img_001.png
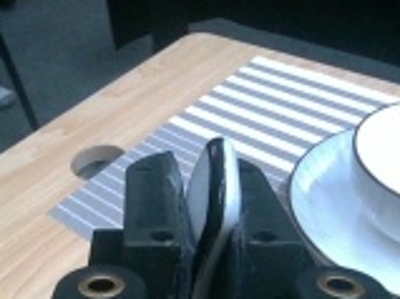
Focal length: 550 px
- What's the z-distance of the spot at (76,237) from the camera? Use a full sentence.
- From where the picture was taken, the spot at (76,237) is about 39.8 centimeters away.
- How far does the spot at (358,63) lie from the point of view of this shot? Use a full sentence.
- The camera sees the spot at (358,63) at a depth of 162.8 centimeters.
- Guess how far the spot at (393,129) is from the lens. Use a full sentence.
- Judging by eye, the spot at (393,129) is 38.4 centimeters from the camera.
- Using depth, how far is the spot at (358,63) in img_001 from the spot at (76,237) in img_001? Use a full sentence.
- The distance from the spot at (358,63) in img_001 to the spot at (76,237) in img_001 is 137.6 centimeters.
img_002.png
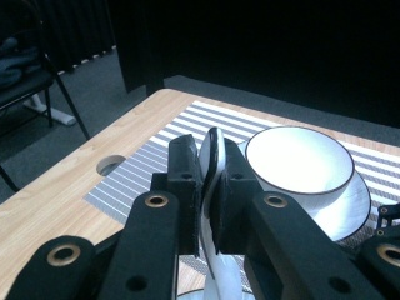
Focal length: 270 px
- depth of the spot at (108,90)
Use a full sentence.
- From the lens, the spot at (108,90) is about 189.1 centimeters away.
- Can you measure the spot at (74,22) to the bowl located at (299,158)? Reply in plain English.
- Straight-line distance, the spot at (74,22) to the bowl located at (299,158): 228.3 centimeters.
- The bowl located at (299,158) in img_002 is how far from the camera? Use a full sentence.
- The estimated depth of the bowl located at (299,158) in img_002 from the camera is 35.5 centimeters.
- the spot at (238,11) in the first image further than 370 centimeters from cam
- nope
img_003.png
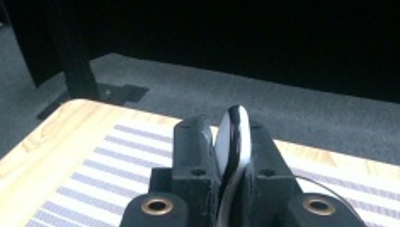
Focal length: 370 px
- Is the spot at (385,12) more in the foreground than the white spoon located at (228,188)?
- nope
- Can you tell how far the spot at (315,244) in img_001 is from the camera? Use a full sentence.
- Judging by eye, the spot at (315,244) in img_001 is 34.3 centimeters from the camera.
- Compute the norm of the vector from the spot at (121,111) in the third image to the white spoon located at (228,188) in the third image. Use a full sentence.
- A straight line from the spot at (121,111) in the third image to the white spoon located at (228,188) in the third image would be 42.0 centimeters long.
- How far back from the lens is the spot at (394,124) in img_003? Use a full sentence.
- The distance from the camera to the spot at (394,124) in img_003 is 132.3 centimeters.
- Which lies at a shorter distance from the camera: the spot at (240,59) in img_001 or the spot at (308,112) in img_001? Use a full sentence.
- Comparing how far the spot at (240,59) in img_001 and the spot at (308,112) in img_001 are from the camera, the nearer is the spot at (308,112) in img_001.
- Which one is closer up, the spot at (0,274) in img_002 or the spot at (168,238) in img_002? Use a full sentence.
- Comparing the spot at (0,274) in img_002 and the spot at (168,238) in img_002, the smaller distance from the camera belongs to the spot at (168,238) in img_002.
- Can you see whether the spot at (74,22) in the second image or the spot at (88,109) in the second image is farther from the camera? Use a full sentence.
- Of the spot at (74,22) in the second image and the spot at (88,109) in the second image, the camera is farther from the spot at (74,22) in the second image.
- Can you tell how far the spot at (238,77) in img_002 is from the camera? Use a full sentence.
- Measured from the camera, the spot at (238,77) in img_002 is 151.1 centimeters away.
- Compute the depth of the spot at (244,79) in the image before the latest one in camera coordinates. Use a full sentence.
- The scene depth at the spot at (244,79) in the image before the latest one is 149.9 centimeters.
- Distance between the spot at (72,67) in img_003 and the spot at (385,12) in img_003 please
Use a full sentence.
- A straight line from the spot at (72,67) in img_003 to the spot at (385,12) in img_003 would be 106.1 centimeters long.
